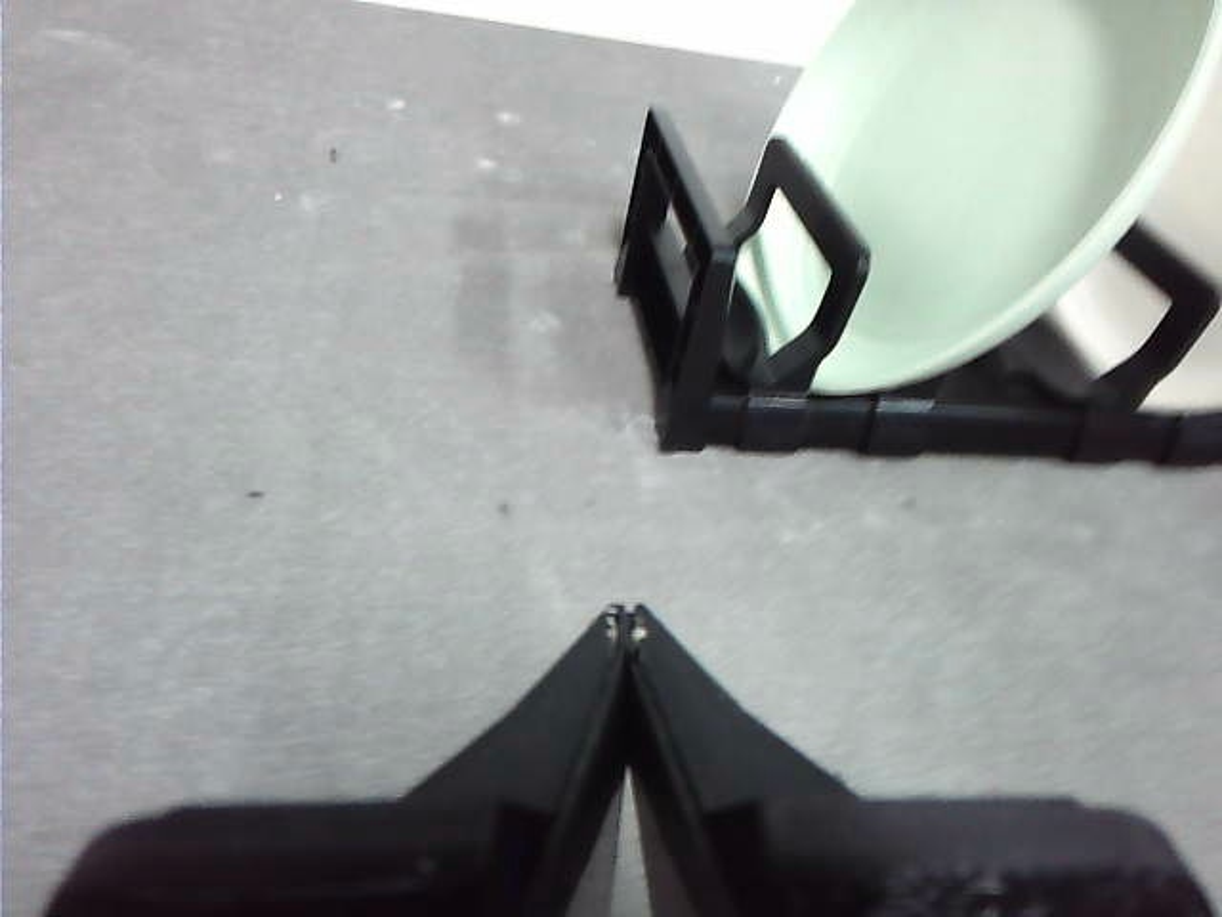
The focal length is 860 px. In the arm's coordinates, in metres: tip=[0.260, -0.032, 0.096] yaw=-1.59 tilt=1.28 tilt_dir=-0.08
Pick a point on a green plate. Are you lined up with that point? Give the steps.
Green plate: at (972, 180)
Going straight down, the gripper lands at: (544, 906)
Offset right in the picture ~ 0.124 m
Offset up in the picture ~ 0.223 m
Picture right, in the arm's axes = (cos(yaw), sin(yaw)) = (cos(-1.59), sin(-1.59)) = (-0.019, -1.000)
Picture up, in the arm's axes = (-sin(yaw), cos(yaw)) = (1.000, -0.019)
Move = offset right * picture right + offset up * picture up = 0.124 * (-0.019, -1.000) + 0.223 * (1.000, -0.019) = (0.221, -0.128) m
Goal = tip + move = (0.260, -0.032) + (0.221, -0.128) = (0.481, -0.160) m
Distance to move = sqrt(0.221**2 + (-0.128)**2) = 0.255 m
Lined up (within 0.02 m)? 0.255 >= 0.02, so no
